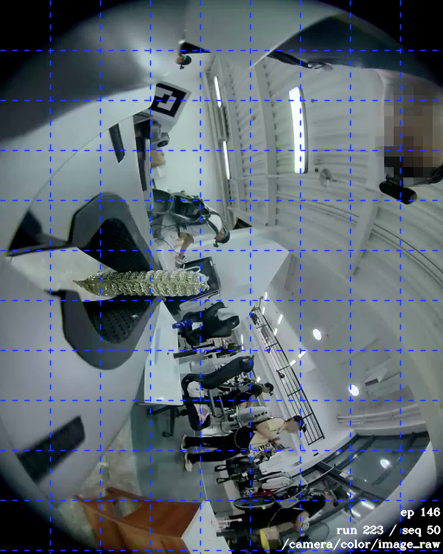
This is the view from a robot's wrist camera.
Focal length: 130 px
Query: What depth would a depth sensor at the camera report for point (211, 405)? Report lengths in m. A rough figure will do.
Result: 0.9 m
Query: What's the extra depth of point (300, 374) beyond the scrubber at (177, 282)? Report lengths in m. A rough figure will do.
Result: 4.5 m
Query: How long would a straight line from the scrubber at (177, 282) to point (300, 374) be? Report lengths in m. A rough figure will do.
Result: 6.9 m
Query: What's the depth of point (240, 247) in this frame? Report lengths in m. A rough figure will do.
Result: 2.4 m
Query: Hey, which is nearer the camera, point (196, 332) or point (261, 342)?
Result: point (196, 332)
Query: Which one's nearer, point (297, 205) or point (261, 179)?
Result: point (297, 205)
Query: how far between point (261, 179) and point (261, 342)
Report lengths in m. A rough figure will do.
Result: 6.4 m
